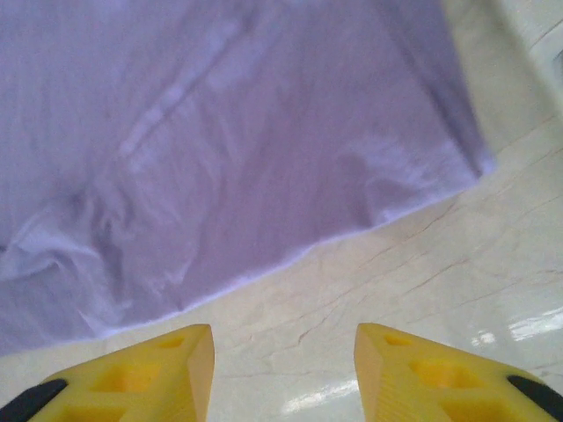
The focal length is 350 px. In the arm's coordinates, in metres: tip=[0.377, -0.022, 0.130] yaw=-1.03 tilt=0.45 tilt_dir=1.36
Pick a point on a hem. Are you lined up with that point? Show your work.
Hem: at (290, 255)
Going straight down, the gripper lands at: (348, 242)
Gap right in the picture ≈ -0.035 m
Gap up in the picture ≈ -0.010 m
Picture right, in the arm's axes = (cos(yaw), sin(yaw)) = (cos(-1.03), sin(-1.03)) = (0.515, -0.857)
Picture up, in the arm's axes = (-sin(yaw), cos(yaw)) = (0.857, 0.515)
Move = gap right * picture right + gap up * picture up = -0.035 * (0.515, -0.857) + (-0.010) * (0.857, 0.515) = (-0.027, 0.025) m
New position = tip + move = (0.377, -0.022) + (-0.027, 0.025) = (0.350, 0.003) m
Distance to move = sqrt((-0.027)^2 + 0.025^2) = 0.037 m
Lined up (within 0.02 m)? 0.037 >= 0.02, so no
